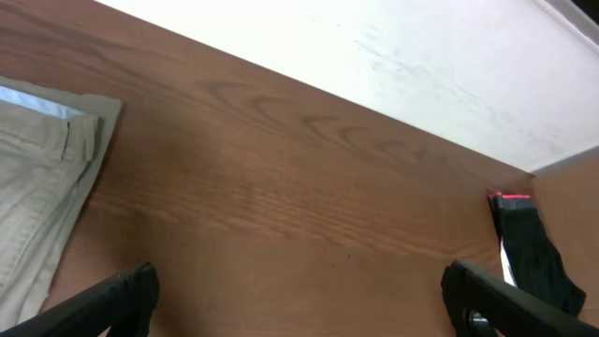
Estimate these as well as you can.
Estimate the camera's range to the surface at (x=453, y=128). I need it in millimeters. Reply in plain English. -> The camera sees the surface at (x=453, y=128) at a depth of 834 mm.
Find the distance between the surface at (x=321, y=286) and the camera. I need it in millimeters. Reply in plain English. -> Seen from the camera, the surface at (x=321, y=286) lies at a depth of 490 mm.
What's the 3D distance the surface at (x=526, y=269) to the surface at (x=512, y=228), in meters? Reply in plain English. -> The distance of the surface at (x=526, y=269) from the surface at (x=512, y=228) is about 0.102 m.
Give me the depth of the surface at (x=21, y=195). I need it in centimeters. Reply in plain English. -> Relative to the camera, the surface at (x=21, y=195) sits at a depth of 30.5 cm.
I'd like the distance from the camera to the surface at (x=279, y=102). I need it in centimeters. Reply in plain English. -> The camera is separated from the surface at (x=279, y=102) by 61.9 cm.
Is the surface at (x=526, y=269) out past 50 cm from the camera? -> Yep
